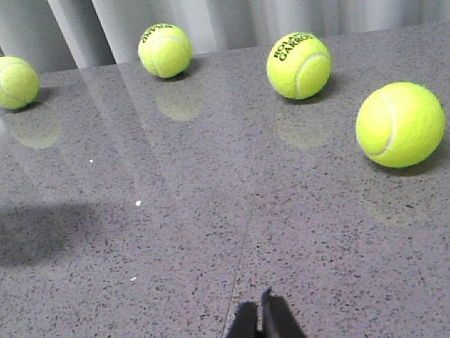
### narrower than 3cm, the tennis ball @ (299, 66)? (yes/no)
no

